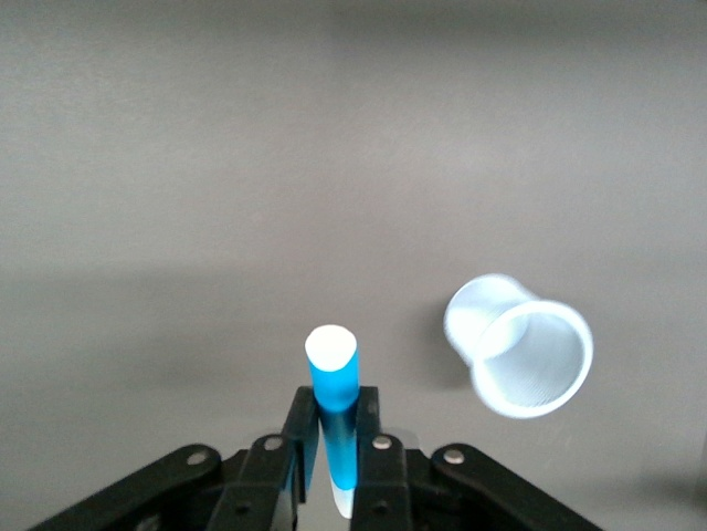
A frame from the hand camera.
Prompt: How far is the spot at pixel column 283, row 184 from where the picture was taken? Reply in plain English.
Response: Looking through the camera, the spot at pixel column 283, row 184 is about 36.3 centimetres away.

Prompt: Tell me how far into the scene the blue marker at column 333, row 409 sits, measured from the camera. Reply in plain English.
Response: The z-distance from the camera to the blue marker at column 333, row 409 is 14.5 centimetres.

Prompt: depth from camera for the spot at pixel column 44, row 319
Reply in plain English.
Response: The camera sees the spot at pixel column 44, row 319 at a depth of 37.1 centimetres.

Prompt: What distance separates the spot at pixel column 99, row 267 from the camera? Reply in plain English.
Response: The depth of the spot at pixel column 99, row 267 is 36.6 centimetres.

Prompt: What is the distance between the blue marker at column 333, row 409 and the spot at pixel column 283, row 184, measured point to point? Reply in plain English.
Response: Measured in 3D, the distance from the blue marker at column 333, row 409 to the spot at pixel column 283, row 184 is 25.4 centimetres.

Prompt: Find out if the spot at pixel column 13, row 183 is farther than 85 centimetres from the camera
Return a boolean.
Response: False

